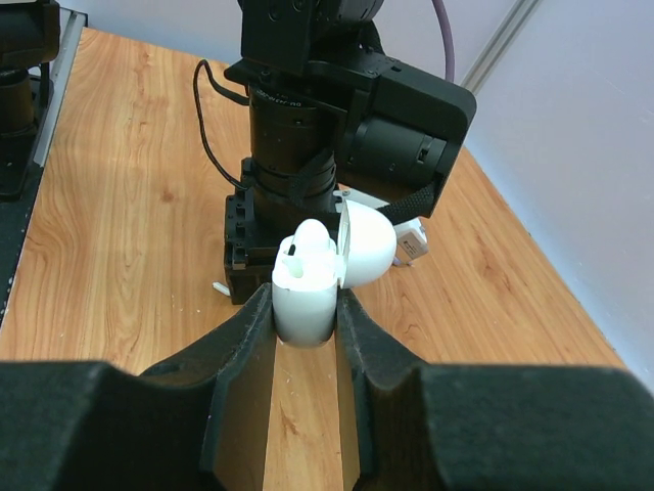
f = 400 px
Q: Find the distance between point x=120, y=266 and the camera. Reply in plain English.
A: Somewhere near 352 millimetres.
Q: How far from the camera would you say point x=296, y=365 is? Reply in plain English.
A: I'd estimate 354 millimetres.
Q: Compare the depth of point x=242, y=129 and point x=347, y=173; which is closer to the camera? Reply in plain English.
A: Point x=347, y=173.
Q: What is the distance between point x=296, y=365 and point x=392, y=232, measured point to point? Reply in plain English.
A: About 258 millimetres apart.
